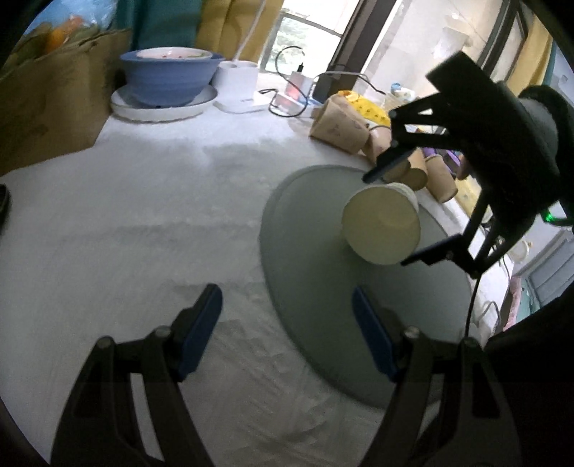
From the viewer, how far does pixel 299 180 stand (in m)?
0.24

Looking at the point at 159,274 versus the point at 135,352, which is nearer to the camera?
the point at 135,352

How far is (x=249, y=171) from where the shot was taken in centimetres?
22.6

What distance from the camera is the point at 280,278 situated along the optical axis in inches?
6.16

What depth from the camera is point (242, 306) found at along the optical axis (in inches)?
5.39

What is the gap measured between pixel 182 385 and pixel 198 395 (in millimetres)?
11

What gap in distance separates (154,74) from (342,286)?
316mm

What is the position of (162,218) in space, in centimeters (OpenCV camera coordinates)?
(-9.8, -1.2, 15.5)

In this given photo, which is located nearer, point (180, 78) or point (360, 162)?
point (180, 78)

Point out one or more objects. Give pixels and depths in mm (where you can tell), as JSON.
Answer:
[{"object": "blue bowl", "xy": [169, 75], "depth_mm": 192}, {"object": "white plate", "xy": [161, 112], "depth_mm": 222}, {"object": "yellow packet", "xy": [366, 106], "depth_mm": 443}, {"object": "cardboard box", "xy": [47, 104]}, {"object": "white tablecloth", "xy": [144, 216], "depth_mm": 149}]

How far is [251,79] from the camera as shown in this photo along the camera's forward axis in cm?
31.9

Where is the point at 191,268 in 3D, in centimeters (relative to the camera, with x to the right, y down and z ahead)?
(-6.5, 2.4, 14.0)

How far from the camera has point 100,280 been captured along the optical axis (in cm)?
10.7

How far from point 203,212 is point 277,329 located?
109 millimetres

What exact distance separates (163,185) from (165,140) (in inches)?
3.25

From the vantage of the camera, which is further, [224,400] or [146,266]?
[146,266]

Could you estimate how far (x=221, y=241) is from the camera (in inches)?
6.38

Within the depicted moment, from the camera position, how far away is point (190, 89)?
0.24 metres
